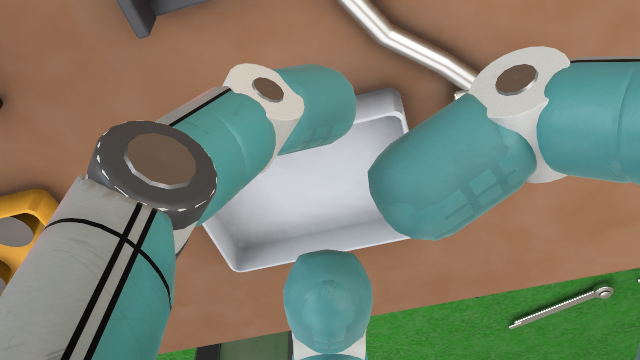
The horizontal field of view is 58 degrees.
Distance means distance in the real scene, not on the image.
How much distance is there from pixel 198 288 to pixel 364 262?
0.152 metres

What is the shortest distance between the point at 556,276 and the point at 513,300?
1.471 m

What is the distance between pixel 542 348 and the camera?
209.9cm

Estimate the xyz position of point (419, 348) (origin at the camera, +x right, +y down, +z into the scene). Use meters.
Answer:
(0.359, 0.608, 2.087)

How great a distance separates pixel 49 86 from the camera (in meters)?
0.374

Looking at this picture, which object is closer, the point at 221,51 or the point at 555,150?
the point at 555,150

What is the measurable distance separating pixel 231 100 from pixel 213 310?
472 millimetres

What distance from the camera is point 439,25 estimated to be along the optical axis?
0.348 m

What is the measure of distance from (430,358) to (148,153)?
2.200 metres

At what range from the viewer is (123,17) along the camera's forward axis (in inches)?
13.46

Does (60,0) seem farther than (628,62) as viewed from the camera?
Yes

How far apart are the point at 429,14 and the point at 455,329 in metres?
1.819

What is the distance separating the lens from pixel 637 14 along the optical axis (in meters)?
0.345

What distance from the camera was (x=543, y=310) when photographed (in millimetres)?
1900

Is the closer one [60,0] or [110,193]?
[110,193]

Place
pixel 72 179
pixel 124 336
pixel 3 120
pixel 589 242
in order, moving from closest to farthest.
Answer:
1. pixel 124 336
2. pixel 3 120
3. pixel 72 179
4. pixel 589 242

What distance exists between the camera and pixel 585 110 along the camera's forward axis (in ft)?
0.265

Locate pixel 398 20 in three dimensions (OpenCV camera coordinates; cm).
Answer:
(4.7, -9.5, 34.6)

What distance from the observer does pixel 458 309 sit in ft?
6.313

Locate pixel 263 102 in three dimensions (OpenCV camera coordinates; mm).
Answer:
(-11, -14, 108)

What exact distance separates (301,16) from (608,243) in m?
0.329

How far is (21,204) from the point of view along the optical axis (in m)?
0.420

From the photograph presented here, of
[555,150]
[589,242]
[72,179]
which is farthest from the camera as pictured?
[589,242]
